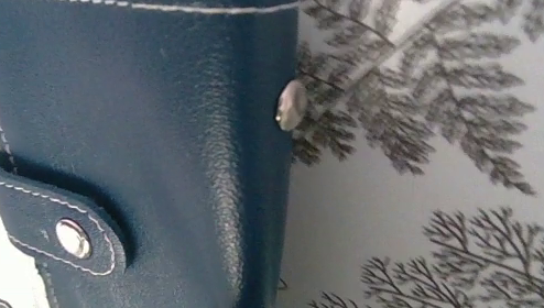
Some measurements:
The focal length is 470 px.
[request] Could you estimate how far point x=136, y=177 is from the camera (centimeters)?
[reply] 7.9
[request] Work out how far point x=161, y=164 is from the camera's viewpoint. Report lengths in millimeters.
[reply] 74
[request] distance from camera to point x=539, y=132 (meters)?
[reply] 0.063
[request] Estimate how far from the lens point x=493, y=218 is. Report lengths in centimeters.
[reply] 7.1
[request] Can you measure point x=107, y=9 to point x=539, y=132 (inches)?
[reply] 2.4
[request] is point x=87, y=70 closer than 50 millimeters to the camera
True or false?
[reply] False
